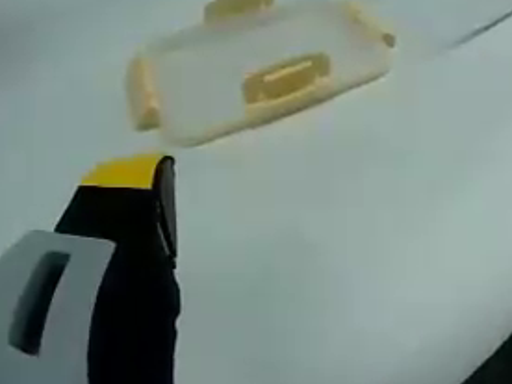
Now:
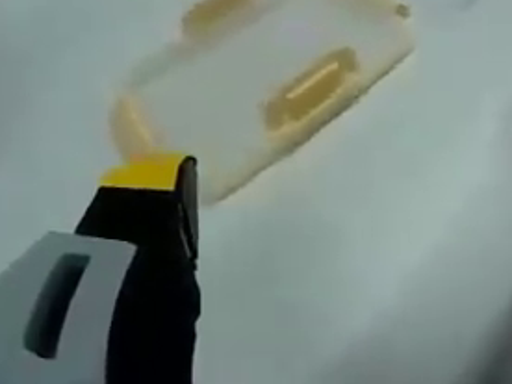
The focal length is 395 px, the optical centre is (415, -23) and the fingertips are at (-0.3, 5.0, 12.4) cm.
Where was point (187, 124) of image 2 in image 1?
[185, 88]
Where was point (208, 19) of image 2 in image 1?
[225, 12]
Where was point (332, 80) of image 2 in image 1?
[305, 76]
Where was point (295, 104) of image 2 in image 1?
[270, 87]
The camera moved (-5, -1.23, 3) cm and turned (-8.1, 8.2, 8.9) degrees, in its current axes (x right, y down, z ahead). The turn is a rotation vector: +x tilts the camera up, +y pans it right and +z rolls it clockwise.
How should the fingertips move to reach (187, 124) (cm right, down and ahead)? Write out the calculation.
In image 1: (185, 88)
Lens distortion: large, but it has little effect on this depth
Without the rotation = (185, 88) rotated by (8.1, -8.2, -8.9) degrees = (130, 78)
Disparity in x = 130 − 187 = -57 px
Pixels from centre = 130 − 415 = -285 px
Depth = (focal length × move right − pixels from centre × move ahead) / disparity = (395 × (-5) − (-285) × 3) / (-57) = (-1975 − (-855)) / (-57) = -1120 / (-57) = 19.6 cm
Right of the camera ≈ -13.7 cm
Down from the camera ≈ 8.8 cm
Offset = (right, down, depth) − fingertips = (-13.7, 8.8, 19.6) − (-0.3, 5.0, 12.4) = (-13.4, 3.8, 7.2) cm
Between the fingers? no
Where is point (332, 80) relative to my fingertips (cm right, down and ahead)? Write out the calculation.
In image 1: (305, 76)
Lens distortion: small
Without the rotation = (305, 76) rotated by (8.1, -8.2, -8.9) degrees = (258, 42)
Disparity in x = 258 − 332 = -74 px
Pixels from centre = 258 − 415 = -157 px
Depth = (focal length × move right − pixels from centre × move ahead) / disparity = (395 × (-5) − (-157) × 3) / (-74) = (-1975 − (-471)) / (-74) = -1504 / (-74) = 20.3 cm
Right of the camera ≈ -4.4 cm
Down from the camera ≈ 5.5 cm
Offset = (right, down, depth) − fingertips = (-4.4, 5.5, 20.3) − (-0.3, 5.0, 12.4) = (-4.1, 0.5, 7.9) cm
Between the fingers? no
